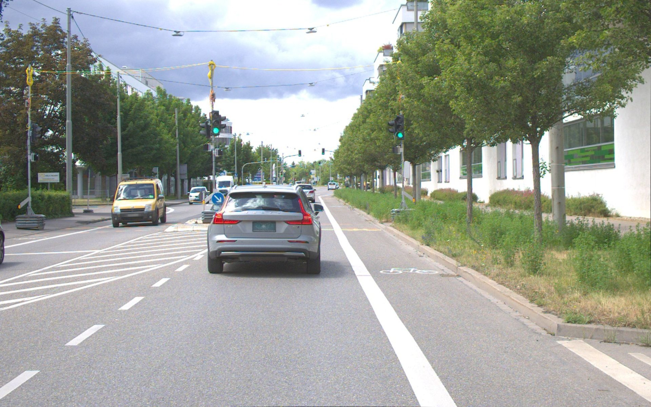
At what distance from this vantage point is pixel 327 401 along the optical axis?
8223 mm

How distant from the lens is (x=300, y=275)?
1877 centimetres

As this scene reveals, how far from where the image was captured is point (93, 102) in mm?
63138

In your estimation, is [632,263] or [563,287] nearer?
[563,287]

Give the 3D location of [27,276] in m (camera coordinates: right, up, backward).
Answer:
(-4.92, -1.27, -19.30)

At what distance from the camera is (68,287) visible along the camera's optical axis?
16985mm

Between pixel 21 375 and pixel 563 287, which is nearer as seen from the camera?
pixel 21 375

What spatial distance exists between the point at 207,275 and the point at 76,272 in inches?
97.9

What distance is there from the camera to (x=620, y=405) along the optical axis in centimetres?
812

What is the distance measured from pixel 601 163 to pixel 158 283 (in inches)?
1300

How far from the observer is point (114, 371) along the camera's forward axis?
9345 mm

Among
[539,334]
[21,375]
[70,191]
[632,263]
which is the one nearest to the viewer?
[21,375]

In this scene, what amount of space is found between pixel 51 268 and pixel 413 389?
43.0 ft

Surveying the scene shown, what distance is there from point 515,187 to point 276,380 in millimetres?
53667

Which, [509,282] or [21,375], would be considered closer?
[21,375]

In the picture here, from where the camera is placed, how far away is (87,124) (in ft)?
210

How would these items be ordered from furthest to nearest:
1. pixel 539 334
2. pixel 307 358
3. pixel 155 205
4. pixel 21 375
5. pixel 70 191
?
1. pixel 70 191
2. pixel 155 205
3. pixel 539 334
4. pixel 307 358
5. pixel 21 375

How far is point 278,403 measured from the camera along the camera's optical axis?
8.06 metres

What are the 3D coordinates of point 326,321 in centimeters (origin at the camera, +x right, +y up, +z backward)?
(3, -134, -1284)

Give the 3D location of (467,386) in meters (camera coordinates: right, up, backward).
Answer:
(1.09, -1.40, -8.80)

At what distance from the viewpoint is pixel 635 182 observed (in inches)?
1646

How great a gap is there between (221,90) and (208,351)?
33.1 metres

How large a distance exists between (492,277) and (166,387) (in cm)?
920
